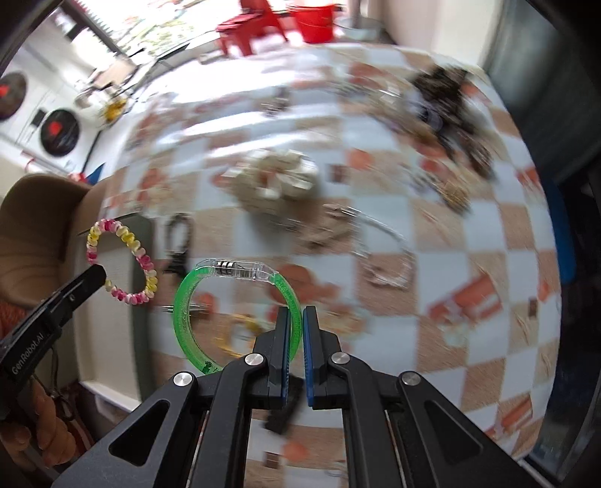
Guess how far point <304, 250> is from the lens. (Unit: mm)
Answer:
I'd estimate 244 mm.
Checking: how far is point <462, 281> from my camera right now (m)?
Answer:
Roughly 0.202 m from the viewpoint.
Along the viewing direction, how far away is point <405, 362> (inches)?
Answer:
It's about 7.9 in away.
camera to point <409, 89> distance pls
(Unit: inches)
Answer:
Close to 9.9 in.
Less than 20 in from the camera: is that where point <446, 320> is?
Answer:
Yes.
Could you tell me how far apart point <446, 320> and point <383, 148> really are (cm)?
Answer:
Roughly 21.2 cm.
